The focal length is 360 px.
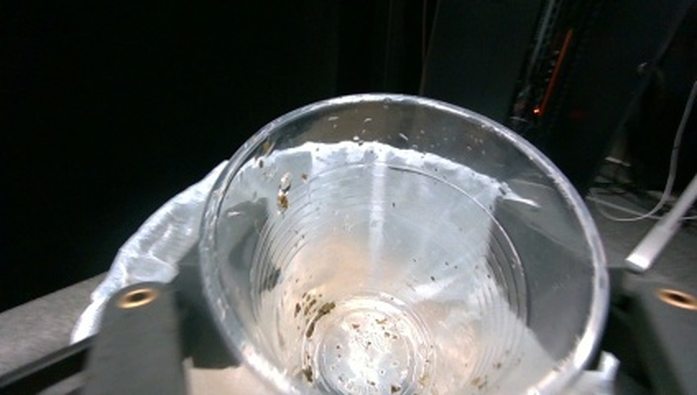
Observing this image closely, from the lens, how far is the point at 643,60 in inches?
46.94

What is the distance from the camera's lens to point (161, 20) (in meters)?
0.82

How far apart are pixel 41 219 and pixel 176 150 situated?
33.2 centimetres

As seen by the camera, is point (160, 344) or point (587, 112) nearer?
point (160, 344)

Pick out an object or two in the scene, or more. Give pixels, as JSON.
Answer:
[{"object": "clear plastic cup", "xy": [403, 264]}]

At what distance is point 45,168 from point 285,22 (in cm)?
71.7

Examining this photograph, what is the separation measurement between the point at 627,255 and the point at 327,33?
4.788 feet

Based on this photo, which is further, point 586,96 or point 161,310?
point 586,96

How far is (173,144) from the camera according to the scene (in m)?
0.95

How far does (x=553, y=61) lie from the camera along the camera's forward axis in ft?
5.58

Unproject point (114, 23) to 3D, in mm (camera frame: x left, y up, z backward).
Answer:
(502, 372, -762)

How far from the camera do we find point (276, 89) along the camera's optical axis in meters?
1.11

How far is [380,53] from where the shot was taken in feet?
4.52

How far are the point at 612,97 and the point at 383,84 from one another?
2.842 feet

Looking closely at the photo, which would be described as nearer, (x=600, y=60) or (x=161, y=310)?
(x=161, y=310)

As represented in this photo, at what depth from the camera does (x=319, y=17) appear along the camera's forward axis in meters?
1.14

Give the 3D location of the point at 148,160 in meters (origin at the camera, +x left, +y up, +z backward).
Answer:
(0.515, 0.095, -0.920)

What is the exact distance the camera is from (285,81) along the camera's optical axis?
1.12 metres
